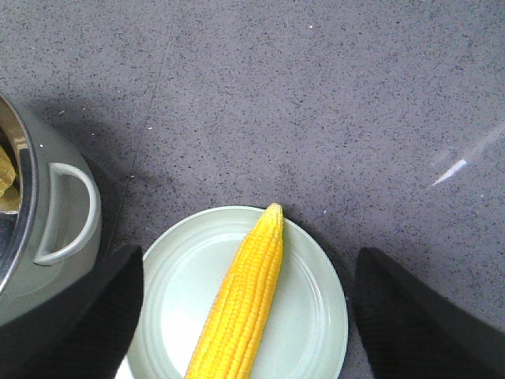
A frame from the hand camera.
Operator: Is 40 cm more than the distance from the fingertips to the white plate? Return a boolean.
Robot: True
